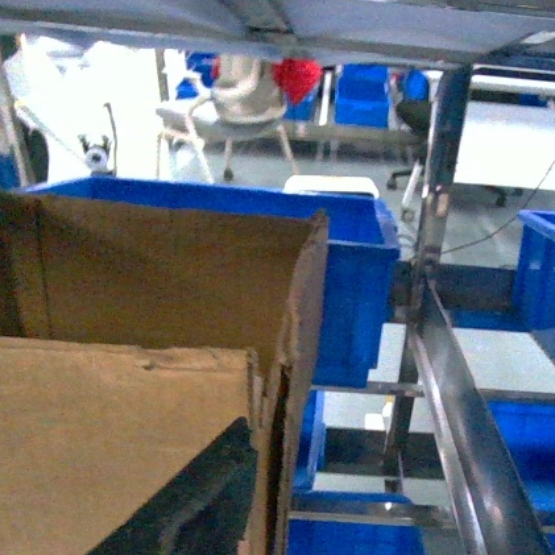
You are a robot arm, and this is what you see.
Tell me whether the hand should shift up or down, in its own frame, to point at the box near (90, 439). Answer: down
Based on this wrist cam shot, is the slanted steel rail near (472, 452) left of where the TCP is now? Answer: no
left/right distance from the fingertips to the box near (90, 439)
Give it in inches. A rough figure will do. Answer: 5in to the left
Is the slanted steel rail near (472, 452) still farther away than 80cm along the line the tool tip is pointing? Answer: no
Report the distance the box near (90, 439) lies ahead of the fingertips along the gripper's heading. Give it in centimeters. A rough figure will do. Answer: 9cm
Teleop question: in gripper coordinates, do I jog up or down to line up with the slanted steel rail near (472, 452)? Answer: down
